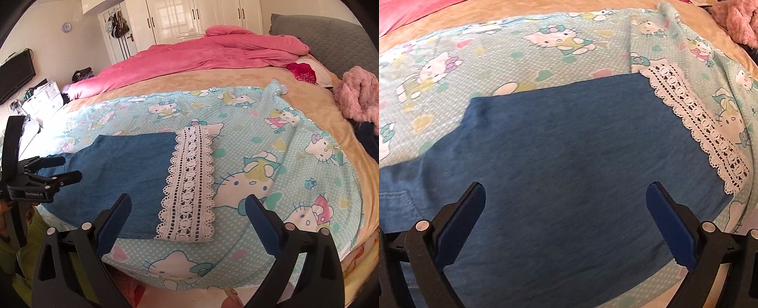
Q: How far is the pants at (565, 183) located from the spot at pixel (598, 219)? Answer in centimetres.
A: Somewhere around 4.4 cm.
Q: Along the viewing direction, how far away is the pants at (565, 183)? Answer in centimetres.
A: I'd say 17.6 cm.
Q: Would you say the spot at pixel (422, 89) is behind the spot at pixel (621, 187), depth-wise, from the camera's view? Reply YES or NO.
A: YES.
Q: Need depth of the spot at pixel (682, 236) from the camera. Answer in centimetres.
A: About 7.0 cm from the camera.
